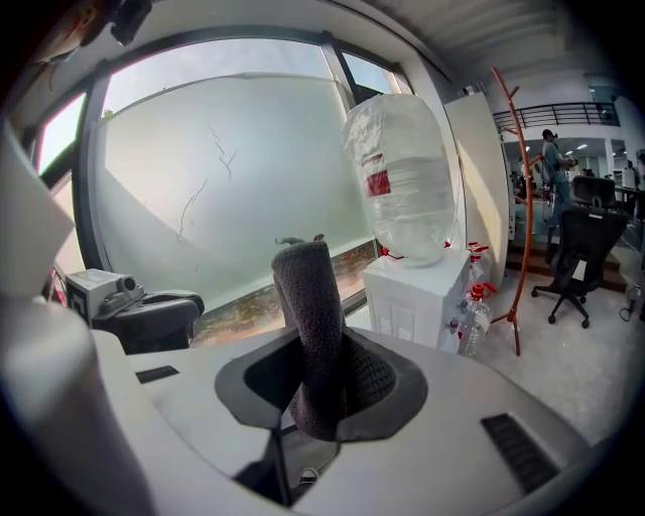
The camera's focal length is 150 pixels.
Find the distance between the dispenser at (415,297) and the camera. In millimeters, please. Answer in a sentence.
The distance from the camera to the dispenser at (415,297) comes out to 356 millimetres.

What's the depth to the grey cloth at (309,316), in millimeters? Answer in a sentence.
The distance between the lens and the grey cloth at (309,316) is 84 millimetres.

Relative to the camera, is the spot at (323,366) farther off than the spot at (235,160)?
no

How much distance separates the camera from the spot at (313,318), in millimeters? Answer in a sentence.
The distance from the camera to the spot at (313,318) comes out to 84 millimetres.

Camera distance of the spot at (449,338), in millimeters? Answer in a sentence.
From the viewpoint of this photo, the spot at (449,338) is 403 millimetres away.

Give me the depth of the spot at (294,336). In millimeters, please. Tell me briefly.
The spot at (294,336) sits 85 millimetres from the camera.

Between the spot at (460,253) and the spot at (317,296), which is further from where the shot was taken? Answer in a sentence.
Comparing how far the spot at (317,296) and the spot at (460,253) are from the camera, the farther is the spot at (460,253).

